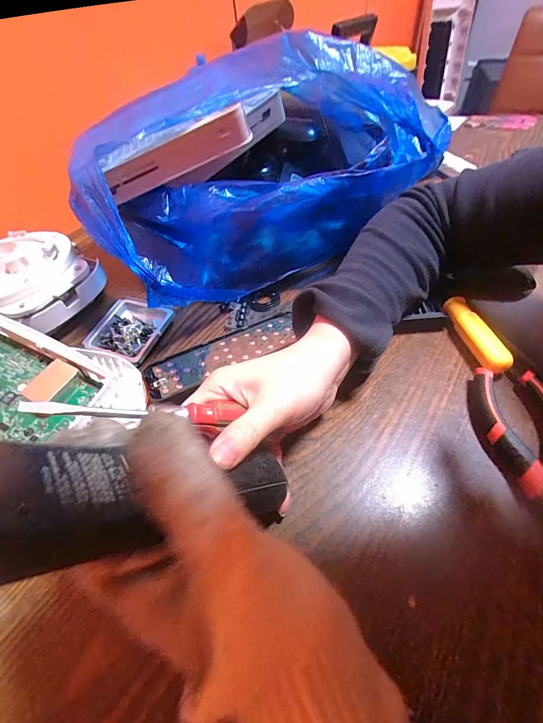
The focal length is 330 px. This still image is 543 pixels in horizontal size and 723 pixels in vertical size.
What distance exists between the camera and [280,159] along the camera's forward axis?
1.367 ft

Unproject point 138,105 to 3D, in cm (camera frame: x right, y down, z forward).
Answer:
(-13.8, -26.5, 34.2)

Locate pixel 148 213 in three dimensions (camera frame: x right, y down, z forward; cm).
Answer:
(-12.5, -15.1, 33.7)

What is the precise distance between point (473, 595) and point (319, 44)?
468mm

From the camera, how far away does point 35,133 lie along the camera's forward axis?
44.2cm

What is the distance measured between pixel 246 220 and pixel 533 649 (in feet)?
1.14

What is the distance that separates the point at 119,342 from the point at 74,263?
105 mm

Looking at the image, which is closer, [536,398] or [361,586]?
[361,586]

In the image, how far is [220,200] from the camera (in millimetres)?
311

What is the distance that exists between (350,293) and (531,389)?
0.520ft

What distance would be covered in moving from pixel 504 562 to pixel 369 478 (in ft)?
0.27

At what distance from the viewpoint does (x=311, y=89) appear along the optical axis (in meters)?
0.34

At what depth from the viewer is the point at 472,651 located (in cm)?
16.1

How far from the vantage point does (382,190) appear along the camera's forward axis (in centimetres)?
32.3

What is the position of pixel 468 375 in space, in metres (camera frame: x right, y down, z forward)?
(0.160, 0.011, 0.268)

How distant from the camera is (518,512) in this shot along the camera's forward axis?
202 millimetres

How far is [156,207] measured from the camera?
0.33m

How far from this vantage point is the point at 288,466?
0.23 metres

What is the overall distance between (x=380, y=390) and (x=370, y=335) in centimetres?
6.0

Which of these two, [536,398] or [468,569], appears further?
[536,398]

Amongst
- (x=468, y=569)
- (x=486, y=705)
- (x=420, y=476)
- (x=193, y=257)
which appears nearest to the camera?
(x=486, y=705)

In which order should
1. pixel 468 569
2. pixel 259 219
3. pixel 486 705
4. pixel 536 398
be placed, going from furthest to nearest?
pixel 259 219 → pixel 536 398 → pixel 468 569 → pixel 486 705
